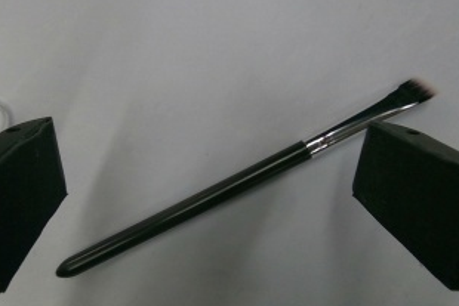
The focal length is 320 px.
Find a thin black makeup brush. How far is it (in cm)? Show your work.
Position in the image: (233, 185)
Opposite edges: (56, 270), (426, 86)
Span in pixels = √((426 - 56)² + (270 - 86)²) = 413 px
Real span ≈ 15.9 cm
Depth = focal length · real span / span in pixels = 320 · 15.9 / 413 = 12.3 cm
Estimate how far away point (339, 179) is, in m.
0.122
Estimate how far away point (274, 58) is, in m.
0.124
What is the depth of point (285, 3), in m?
0.124
